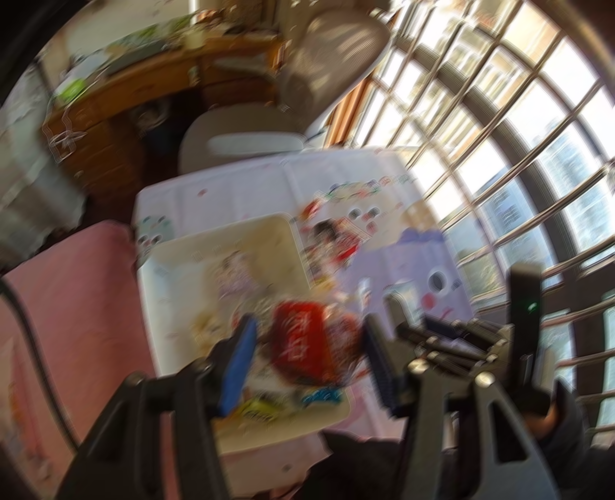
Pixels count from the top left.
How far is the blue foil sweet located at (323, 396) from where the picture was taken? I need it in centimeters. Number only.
31.4
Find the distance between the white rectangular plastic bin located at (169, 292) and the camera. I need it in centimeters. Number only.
36.7
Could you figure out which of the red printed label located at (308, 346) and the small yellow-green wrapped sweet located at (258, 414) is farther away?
small yellow-green wrapped sweet
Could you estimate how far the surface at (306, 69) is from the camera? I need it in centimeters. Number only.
61.5
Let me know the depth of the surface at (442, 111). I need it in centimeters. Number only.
47.4
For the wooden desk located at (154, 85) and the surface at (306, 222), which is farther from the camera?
wooden desk located at (154, 85)
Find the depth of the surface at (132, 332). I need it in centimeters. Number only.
52.7
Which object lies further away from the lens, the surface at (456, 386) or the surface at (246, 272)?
surface at (246, 272)
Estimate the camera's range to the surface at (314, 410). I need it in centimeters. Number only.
33.1
